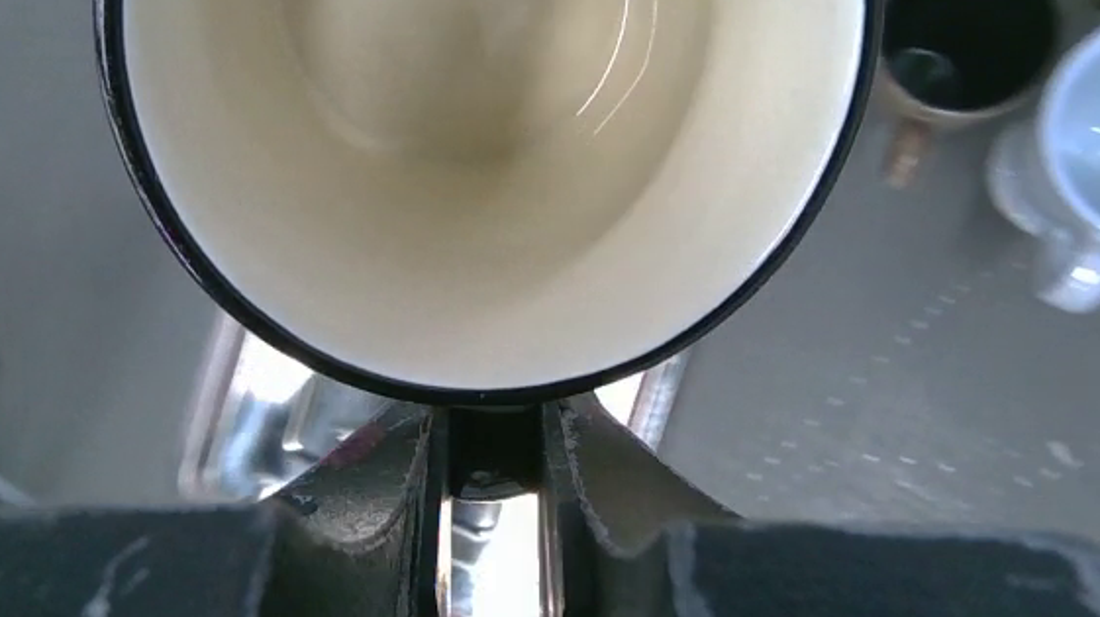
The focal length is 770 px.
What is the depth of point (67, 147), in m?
0.502
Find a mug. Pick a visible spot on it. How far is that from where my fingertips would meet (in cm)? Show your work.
Where the fingertips would meet: pixel (503, 355), depth: about 14.9 cm
Mug: pixel (1069, 171), depth: about 29.4 cm
Forward = object depth - fingertip depth = 29.4 - 14.9 = 14.5 cm
Right of the fingertips: about 21.5 cm
Down from the fingertips: about -5.1 cm
Total distance = sqrt(forward^2 + right^2 + down^2) = sqrt(14.5^2 + 21.5^2 + (-5.1)^2) = 26.4 cm
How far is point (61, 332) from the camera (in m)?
0.494
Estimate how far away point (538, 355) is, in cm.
10.5
